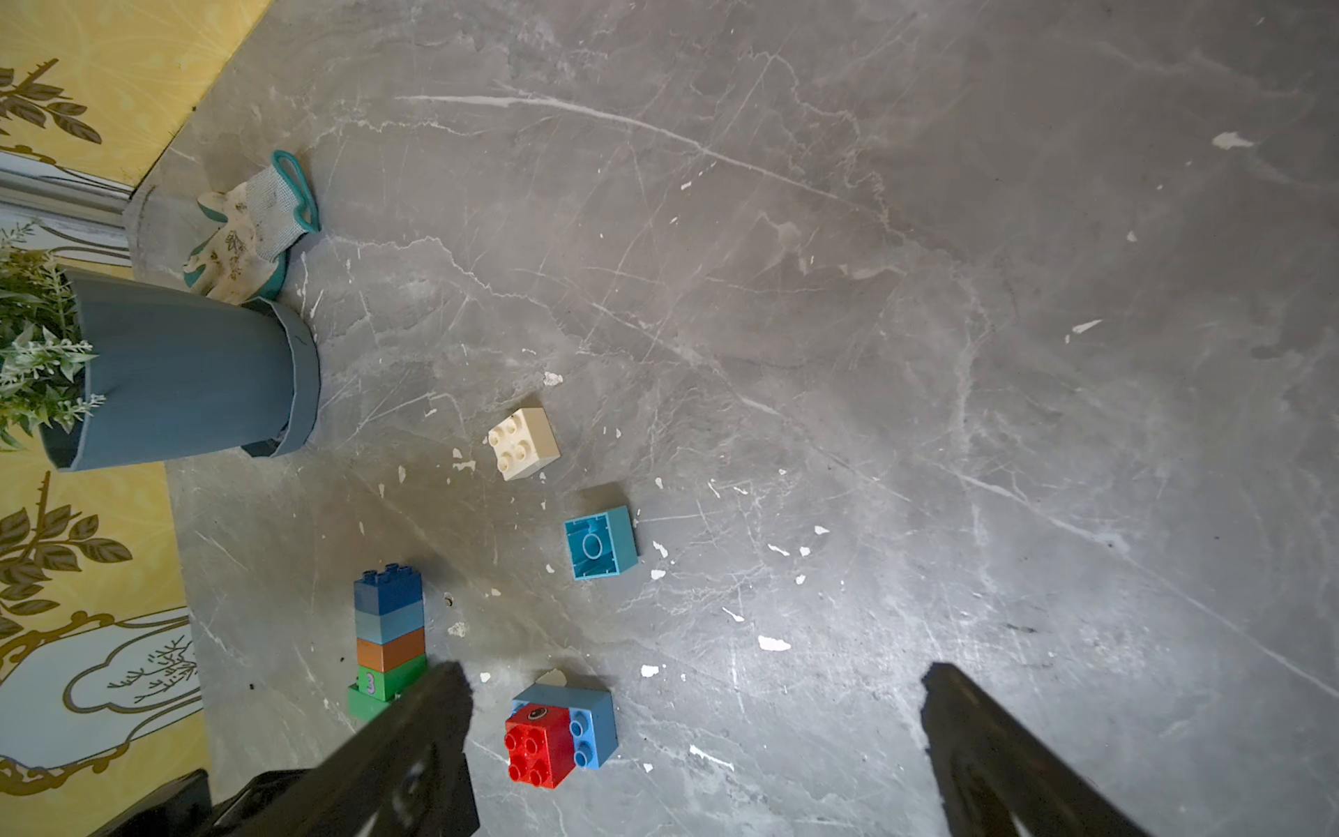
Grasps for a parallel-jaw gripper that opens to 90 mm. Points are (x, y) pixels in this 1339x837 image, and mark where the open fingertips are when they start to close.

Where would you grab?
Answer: [[502, 405], [559, 494]]

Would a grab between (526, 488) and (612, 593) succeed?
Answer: No

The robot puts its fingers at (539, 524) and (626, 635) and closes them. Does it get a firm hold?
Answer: No

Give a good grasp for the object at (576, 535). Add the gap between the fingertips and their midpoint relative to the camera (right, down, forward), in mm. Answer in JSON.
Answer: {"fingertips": [[564, 488], [653, 604]], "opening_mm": 85, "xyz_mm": [-45, 68, 278]}

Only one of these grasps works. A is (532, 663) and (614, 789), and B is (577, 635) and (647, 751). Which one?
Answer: A

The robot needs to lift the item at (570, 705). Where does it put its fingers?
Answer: [[537, 670], [598, 785]]

